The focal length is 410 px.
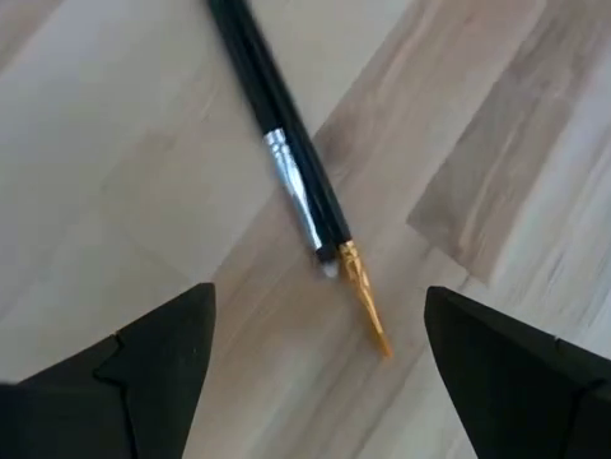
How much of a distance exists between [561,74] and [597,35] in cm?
2.5

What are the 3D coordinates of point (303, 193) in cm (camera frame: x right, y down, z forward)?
(-0.1, -1.2, 13.7)

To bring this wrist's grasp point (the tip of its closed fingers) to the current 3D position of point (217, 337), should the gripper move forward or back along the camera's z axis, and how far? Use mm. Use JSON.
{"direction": "forward", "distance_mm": 22}

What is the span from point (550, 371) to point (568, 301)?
119mm

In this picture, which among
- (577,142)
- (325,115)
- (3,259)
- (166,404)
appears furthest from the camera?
(577,142)

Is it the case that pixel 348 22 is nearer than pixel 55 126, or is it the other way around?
pixel 55 126

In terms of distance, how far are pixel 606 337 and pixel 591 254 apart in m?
0.03

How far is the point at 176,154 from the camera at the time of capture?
0.13 meters

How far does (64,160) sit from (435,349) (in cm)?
11.9

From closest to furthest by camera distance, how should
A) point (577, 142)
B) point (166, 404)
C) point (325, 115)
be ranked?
point (166, 404), point (325, 115), point (577, 142)

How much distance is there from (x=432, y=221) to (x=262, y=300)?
67mm

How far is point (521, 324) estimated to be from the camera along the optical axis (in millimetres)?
84

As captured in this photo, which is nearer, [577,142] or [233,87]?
[233,87]

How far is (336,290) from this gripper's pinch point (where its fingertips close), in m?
0.03

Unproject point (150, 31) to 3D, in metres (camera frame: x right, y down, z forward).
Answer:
(-0.050, -0.063, 0.129)

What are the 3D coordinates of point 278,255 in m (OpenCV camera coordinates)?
(-0.009, 0.009, 0.138)

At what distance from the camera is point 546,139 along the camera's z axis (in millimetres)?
165

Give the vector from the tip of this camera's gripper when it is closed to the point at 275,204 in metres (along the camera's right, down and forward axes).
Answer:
(-0.015, -0.027, 0.028)

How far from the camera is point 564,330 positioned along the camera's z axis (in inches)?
6.49

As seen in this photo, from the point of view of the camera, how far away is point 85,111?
124mm

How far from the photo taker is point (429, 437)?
149 mm

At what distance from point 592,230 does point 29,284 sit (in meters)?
0.20

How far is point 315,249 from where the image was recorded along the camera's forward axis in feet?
0.46

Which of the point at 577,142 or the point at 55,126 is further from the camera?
the point at 577,142

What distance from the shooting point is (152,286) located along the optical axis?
12.7 centimetres

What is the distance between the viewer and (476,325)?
0.276 feet

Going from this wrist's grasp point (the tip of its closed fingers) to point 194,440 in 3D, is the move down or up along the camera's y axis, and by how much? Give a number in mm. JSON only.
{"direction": "down", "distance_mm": 48}
